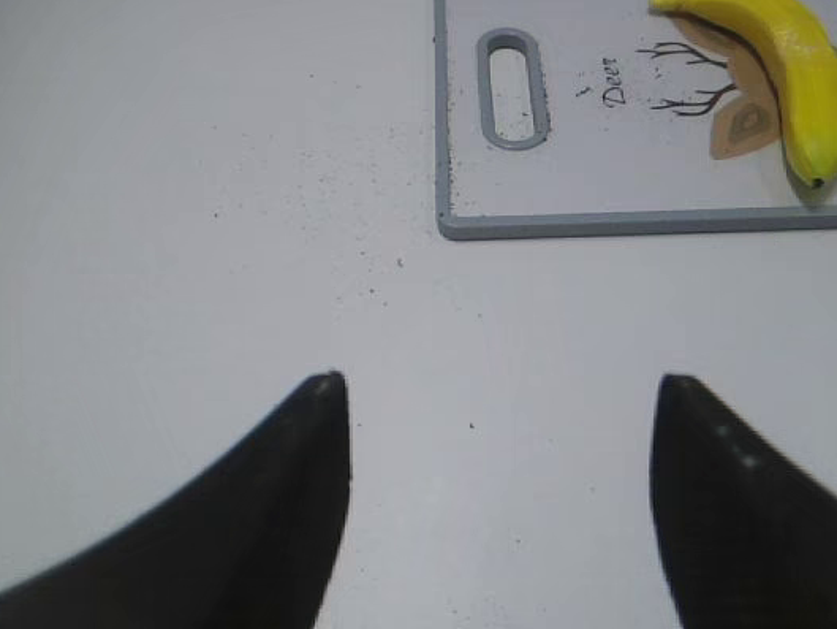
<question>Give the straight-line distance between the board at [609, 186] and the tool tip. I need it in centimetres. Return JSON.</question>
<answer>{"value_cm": 32.7}</answer>
